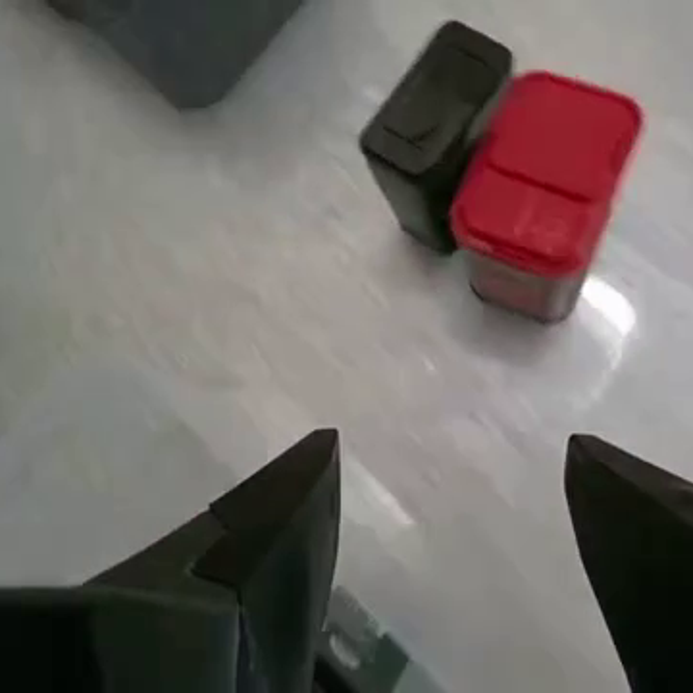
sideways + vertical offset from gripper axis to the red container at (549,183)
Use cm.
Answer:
It's 3.8 centimetres to the right and 3.5 centimetres up.
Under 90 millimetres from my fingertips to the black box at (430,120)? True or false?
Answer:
False
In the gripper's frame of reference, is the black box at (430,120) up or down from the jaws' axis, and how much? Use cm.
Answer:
In the end effector's frame, the vertical correction needed to align with the black box at (430,120) is 5.4 centimetres up.
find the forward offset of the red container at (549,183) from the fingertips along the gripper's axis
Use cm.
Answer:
Approx. 11.5 centimetres.
